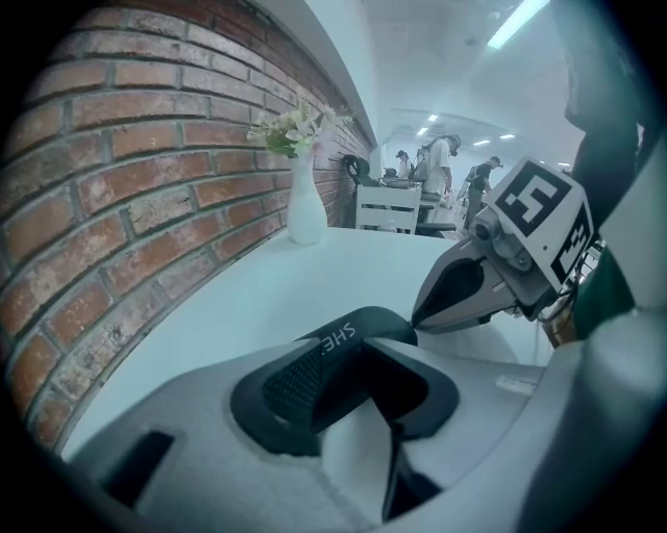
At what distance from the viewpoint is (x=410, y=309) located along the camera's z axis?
210 millimetres

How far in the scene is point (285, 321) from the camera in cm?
19.6

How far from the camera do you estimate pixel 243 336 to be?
172 mm

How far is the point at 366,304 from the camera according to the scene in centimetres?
22.1

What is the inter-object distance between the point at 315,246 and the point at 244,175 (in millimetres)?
243

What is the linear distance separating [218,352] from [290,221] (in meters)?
0.30

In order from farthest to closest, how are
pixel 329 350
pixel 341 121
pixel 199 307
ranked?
pixel 341 121 > pixel 199 307 > pixel 329 350

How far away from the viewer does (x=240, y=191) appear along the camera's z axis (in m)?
0.31

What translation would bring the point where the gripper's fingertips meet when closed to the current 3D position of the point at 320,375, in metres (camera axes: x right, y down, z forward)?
(-0.020, 0.022, -0.016)

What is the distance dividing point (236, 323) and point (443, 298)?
0.26 meters

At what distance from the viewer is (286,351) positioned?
7.9cm

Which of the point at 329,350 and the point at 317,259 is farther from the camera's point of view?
the point at 317,259

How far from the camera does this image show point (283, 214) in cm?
48.3

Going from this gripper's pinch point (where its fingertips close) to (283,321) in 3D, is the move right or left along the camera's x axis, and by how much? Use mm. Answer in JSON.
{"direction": "left", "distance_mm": 80}

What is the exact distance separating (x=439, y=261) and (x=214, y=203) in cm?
39.4

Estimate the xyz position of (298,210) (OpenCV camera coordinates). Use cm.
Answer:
(-9.2, -12.4, 34.6)

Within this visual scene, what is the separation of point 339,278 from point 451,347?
198 mm

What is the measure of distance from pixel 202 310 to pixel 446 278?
0.35m

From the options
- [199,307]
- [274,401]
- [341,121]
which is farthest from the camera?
[341,121]

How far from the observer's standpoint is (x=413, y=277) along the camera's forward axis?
27.2 centimetres

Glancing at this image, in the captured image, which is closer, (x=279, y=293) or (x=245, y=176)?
(x=279, y=293)

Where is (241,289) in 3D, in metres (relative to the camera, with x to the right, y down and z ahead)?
(-0.169, 0.044, 0.247)

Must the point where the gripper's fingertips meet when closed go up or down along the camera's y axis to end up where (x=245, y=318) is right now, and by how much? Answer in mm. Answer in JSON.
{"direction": "down", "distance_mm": 22}

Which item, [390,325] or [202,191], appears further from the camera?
[202,191]

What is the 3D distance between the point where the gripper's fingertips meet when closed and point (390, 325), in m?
0.04

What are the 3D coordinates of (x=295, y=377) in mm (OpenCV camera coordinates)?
(-22, 59, 70)

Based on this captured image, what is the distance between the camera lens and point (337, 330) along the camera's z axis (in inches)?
4.44
